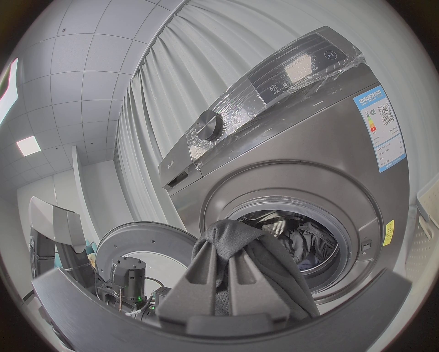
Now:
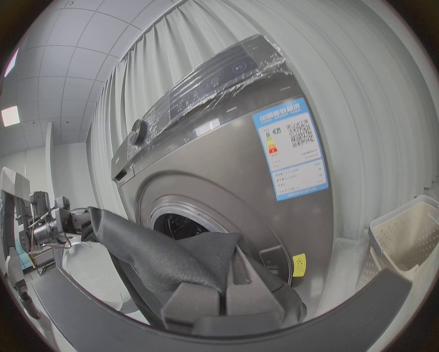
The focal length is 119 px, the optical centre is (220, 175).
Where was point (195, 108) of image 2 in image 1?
[299, 90]
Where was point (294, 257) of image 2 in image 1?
[387, 225]
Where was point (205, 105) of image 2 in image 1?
[309, 87]
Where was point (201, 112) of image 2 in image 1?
[304, 94]
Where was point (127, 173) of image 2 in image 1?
[190, 175]
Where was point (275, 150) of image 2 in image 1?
[374, 128]
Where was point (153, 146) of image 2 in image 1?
[238, 137]
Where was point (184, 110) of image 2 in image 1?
[285, 92]
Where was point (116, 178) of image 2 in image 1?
[169, 184]
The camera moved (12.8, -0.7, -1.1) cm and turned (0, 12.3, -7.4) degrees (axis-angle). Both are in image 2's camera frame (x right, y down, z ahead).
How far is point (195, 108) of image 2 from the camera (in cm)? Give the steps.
Match in image 1: (299, 90)
Lens distortion: too large to triangulate
Depth by eye ≈ 15.4 cm
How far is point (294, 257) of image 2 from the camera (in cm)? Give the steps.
Match in image 1: (387, 225)
Lens distortion: too large to triangulate
Depth by eye ≈ 14.0 cm
